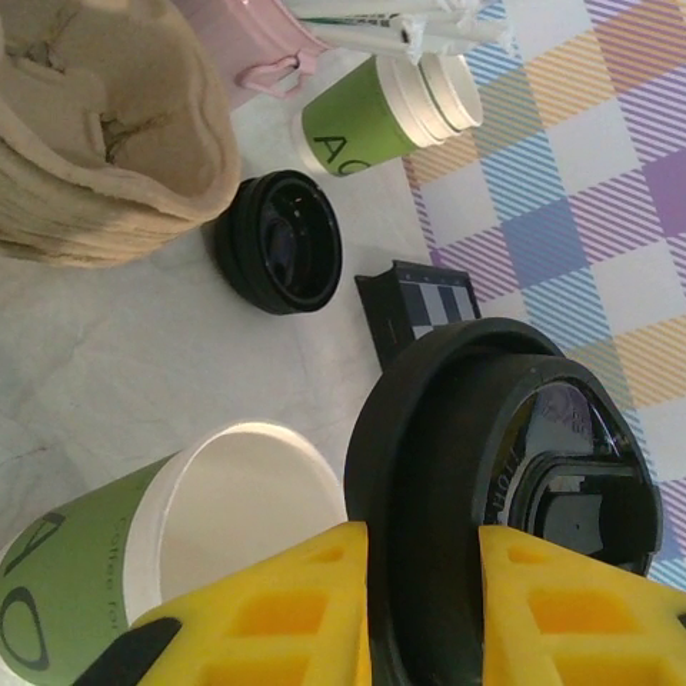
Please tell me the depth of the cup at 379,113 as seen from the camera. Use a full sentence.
The cup at 379,113 sits 0.429 m from the camera.
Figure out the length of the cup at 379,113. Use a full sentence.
From one end to the other, the cup at 379,113 is roughly 0.154 m.
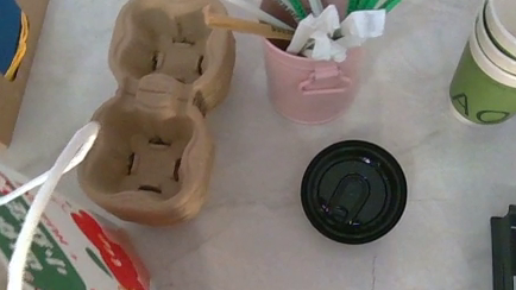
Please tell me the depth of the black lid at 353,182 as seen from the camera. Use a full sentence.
The black lid at 353,182 sits 0.420 m from the camera.
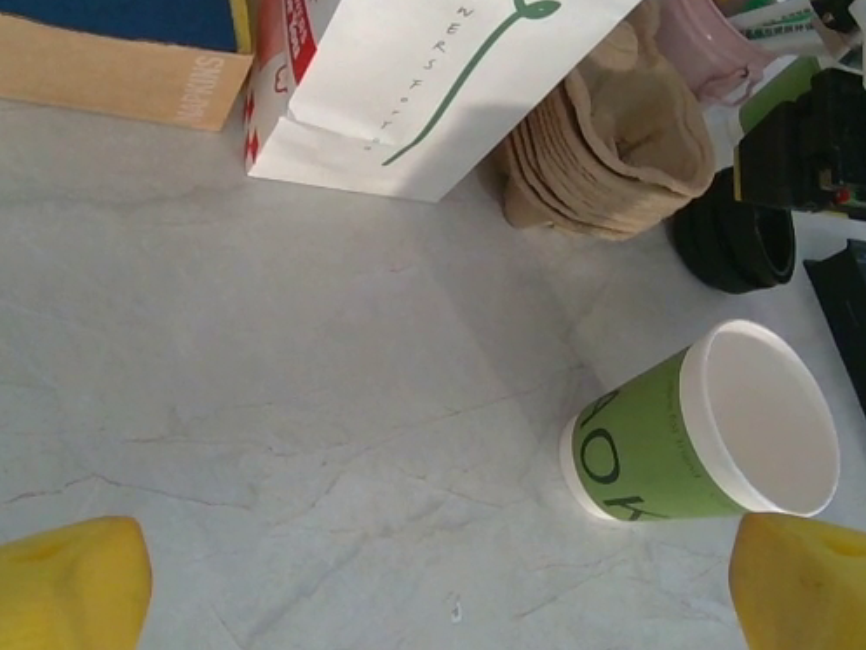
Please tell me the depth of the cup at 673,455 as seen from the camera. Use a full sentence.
The cup at 673,455 sits 0.291 m from the camera.
